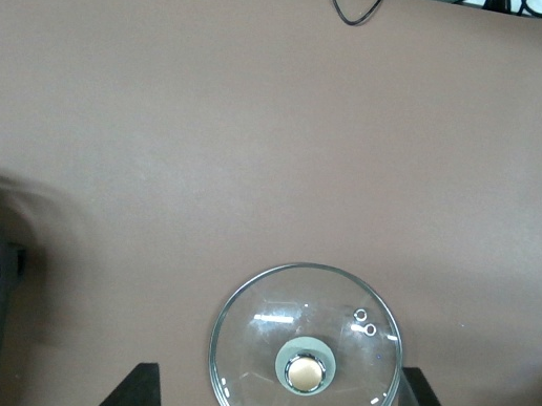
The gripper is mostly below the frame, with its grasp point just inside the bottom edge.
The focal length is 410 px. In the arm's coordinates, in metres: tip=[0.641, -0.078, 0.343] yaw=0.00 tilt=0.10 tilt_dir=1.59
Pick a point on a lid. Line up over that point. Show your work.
Lid: pixel (306, 354)
Going straight down, the gripper lands at: (299, 289)
Offset right in the picture ≈ 0.008 m
Offset up in the picture ≈ -0.068 m
Picture right, in the arm's axes = (cos(yaw), sin(yaw)) = (cos(0.00), sin(0.00)) = (1.000, 0.000)
Picture up, in the arm's axes = (-sin(yaw), cos(yaw)) = (0.000, 1.000)
Move = offset right × picture right + offset up × picture up = 0.008 × (1.000, 0.000) + (-0.068) × (0.000, 1.000) = (0.008, -0.068) m
Target = tip + move = (0.641, -0.078) + (0.008, -0.068) = (0.649, -0.146) m
Length of the move = √(0.008² + (-0.068)²) = 0.068 m
Lined up before moving (within 0.02 m)? 0.068 ≥ 0.02, so no
